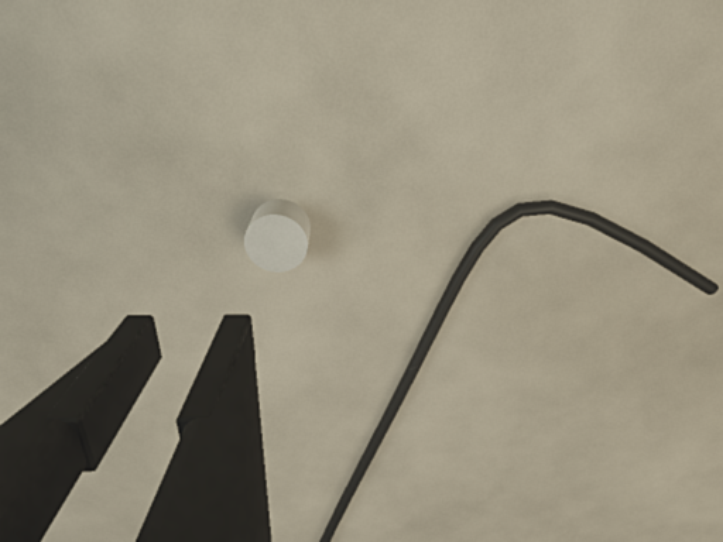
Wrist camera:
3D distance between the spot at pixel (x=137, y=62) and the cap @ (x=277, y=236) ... 0.074 m
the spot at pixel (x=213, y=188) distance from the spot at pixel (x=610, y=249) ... 0.161 m
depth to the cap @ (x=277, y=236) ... 0.181 m
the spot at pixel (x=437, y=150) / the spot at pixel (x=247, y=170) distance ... 0.071 m
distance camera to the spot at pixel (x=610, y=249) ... 0.206 m
